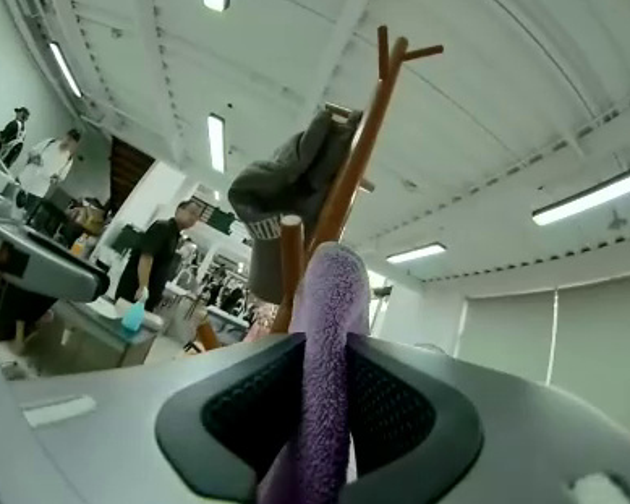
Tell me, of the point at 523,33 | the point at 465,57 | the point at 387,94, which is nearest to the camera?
the point at 387,94

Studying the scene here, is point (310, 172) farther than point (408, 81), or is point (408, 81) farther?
point (408, 81)

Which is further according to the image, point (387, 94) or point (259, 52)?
point (259, 52)

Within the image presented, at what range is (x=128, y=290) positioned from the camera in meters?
1.457

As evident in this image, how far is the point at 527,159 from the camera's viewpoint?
1551 mm

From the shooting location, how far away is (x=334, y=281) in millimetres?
107

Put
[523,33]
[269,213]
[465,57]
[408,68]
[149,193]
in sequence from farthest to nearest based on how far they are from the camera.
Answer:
[149,193] > [408,68] > [465,57] > [523,33] > [269,213]

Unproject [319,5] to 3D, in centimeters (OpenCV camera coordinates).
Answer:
(1.3, -159.4, 112.8)

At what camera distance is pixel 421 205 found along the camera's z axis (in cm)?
275.8

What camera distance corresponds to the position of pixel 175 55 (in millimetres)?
1908

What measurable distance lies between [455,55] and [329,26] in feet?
2.885

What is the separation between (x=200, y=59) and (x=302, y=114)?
4.107 ft

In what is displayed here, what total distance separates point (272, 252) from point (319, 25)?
1.835m

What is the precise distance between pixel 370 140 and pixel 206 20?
2.348 meters

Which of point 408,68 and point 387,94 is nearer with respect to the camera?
point 387,94

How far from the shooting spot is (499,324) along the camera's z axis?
3.180 meters

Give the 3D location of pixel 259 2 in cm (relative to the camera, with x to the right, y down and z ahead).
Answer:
(-42.5, -175.7, 120.3)

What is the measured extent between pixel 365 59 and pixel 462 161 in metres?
1.244

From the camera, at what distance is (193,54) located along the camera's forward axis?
183.8cm

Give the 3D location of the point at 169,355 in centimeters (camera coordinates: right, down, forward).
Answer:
(-184.6, 135.7, 282.9)

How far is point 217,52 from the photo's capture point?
174.8cm

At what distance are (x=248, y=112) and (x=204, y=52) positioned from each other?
78.5cm

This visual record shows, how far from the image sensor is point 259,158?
318.3cm
